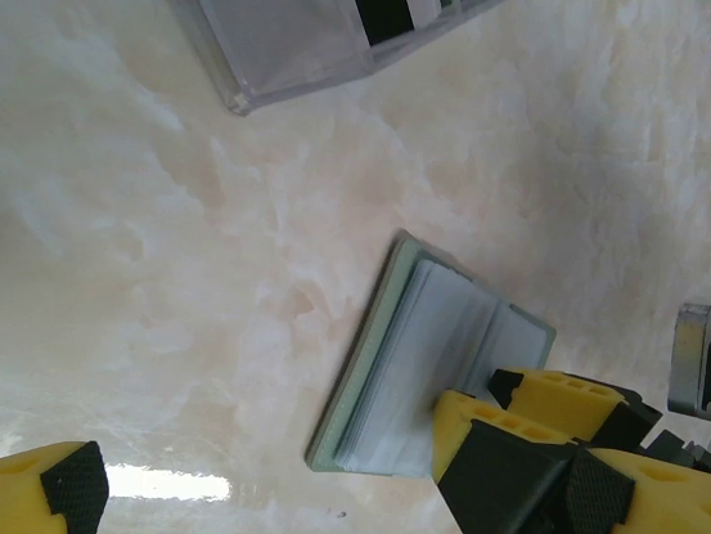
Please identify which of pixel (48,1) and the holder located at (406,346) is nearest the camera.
Pixel (48,1).
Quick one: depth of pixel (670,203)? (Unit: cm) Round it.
40 centimeters.
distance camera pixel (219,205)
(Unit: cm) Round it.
16 centimeters.
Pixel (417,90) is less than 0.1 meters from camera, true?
No.
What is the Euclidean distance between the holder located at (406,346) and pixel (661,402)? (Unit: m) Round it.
0.41 meters.
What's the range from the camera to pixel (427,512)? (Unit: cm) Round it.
28 centimeters.
